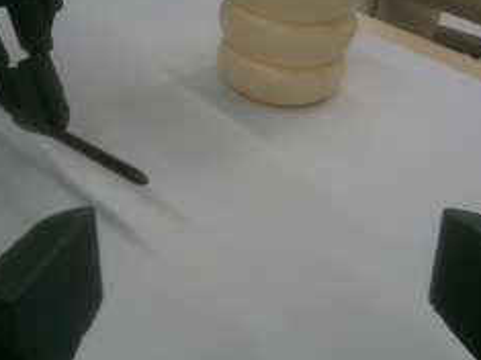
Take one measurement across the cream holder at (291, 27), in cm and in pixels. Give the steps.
Actual span ≈ 9.5 cm
Edges: (222, 30), (355, 30)
Span in the image = 355 - 222 = 133 px
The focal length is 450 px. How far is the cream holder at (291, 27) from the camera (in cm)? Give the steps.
Depth = focal length × actual span / span in the image = 450 × 9.5 / 133 = 32.1 cm
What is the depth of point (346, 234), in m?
0.249
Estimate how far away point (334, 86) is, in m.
0.339
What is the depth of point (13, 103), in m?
0.234
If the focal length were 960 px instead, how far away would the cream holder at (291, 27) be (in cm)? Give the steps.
Depth = focal length × actual span / span in the image = 960 × 9.5 / 133 = 68.6 cm
